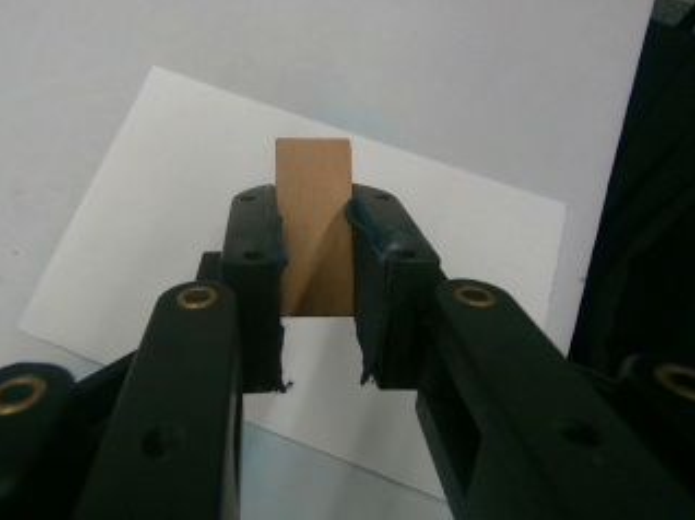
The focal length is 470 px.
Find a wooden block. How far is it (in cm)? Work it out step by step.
Location: (315, 226)
Opposite edges: (314, 138), (314, 315)
Apparent size = 315 - 138 = 177 px
Physical size ~ 3.9 cm
Distance = focal length * physical size / apparent size = 470 * 3.9 / 177 = 10.4 cm
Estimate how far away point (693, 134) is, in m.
0.226
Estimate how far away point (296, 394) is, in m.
0.138
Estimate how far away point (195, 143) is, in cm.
15.9
